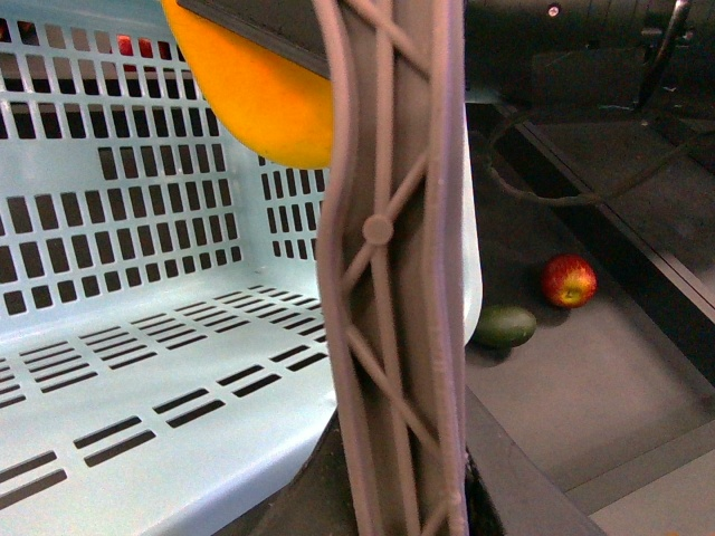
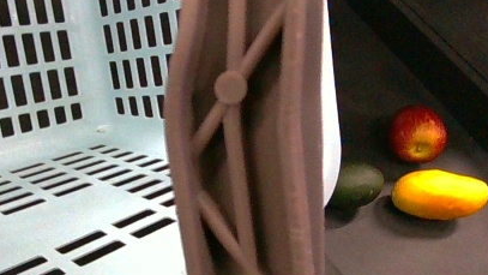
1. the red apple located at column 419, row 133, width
Around 8.1 cm
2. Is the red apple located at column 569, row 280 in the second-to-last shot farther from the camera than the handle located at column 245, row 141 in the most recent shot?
Yes
